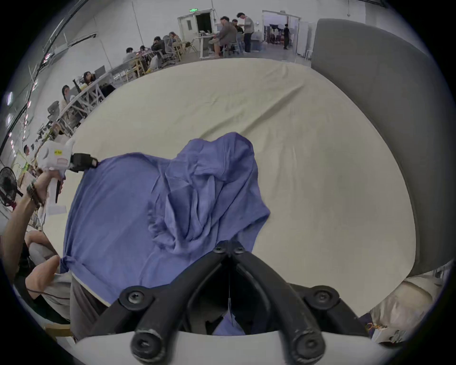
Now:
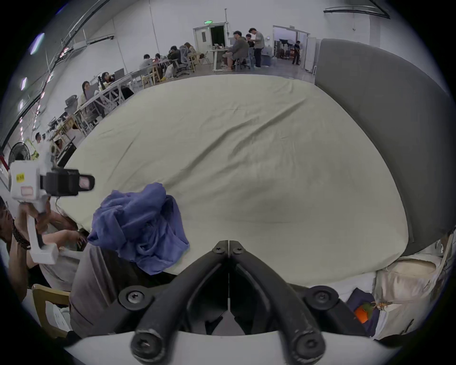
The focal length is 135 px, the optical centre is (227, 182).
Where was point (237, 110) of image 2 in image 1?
[214, 102]
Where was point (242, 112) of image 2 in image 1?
[222, 105]
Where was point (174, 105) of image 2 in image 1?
[142, 103]
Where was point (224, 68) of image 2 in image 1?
[211, 55]
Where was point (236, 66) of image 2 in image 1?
[224, 53]
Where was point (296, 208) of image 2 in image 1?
[293, 267]
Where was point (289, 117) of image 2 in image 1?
[286, 109]
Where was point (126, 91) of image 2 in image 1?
[107, 88]
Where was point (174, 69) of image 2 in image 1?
[159, 60]
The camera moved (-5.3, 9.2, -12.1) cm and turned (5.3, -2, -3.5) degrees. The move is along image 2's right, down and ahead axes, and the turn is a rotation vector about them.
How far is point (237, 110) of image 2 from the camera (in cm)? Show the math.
In image 1: (214, 102)
Lens distortion: too large to triangulate
Estimated depth ~ 52.5 cm
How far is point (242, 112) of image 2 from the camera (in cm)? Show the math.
In image 1: (222, 105)
Lens distortion: too large to triangulate
Estimated depth ~ 51.1 cm
